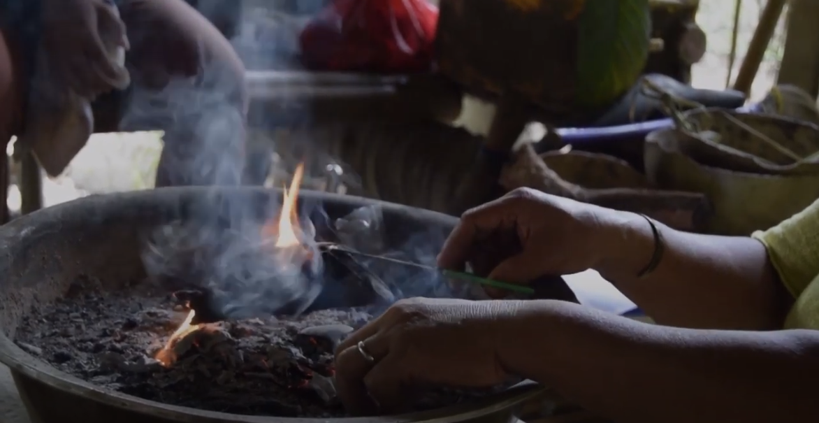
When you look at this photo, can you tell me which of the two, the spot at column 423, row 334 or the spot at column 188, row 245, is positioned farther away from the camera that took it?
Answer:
The spot at column 188, row 245
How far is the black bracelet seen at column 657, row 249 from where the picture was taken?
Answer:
1184 millimeters
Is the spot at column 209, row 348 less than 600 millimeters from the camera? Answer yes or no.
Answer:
No
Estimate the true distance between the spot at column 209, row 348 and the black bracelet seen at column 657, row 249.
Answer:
444 millimeters
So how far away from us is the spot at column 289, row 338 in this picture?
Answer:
1062 millimeters
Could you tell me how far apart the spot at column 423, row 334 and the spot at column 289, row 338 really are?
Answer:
191 millimeters
